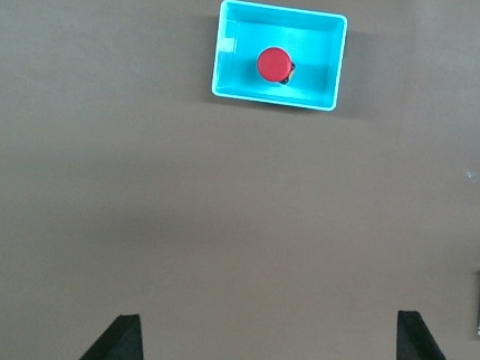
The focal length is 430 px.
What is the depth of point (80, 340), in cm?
61.0
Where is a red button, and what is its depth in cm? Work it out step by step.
Position in the image: (275, 67)
Edges: (262, 52), (287, 77)
Apparent size = sqrt((287 - 262)^2 + (77 - 52)^2) = 35 px
Physical size: about 4.0 cm
Distance from the camera = focal length * physical size / apparent size = 430 * 4.0 / 35 = 49.1 cm
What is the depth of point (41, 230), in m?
0.59
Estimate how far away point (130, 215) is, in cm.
58.7
